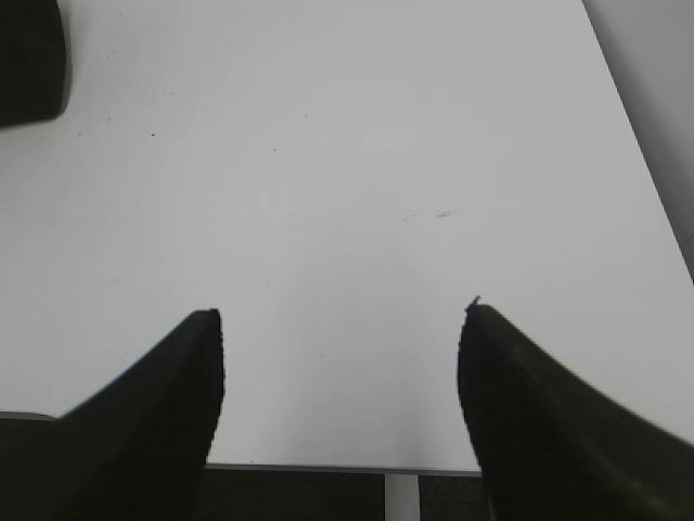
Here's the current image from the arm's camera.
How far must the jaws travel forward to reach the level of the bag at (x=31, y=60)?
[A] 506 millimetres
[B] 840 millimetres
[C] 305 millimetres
[C]
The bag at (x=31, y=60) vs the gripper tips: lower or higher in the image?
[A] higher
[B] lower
[A]
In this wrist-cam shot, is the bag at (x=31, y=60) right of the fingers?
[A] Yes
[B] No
[B]
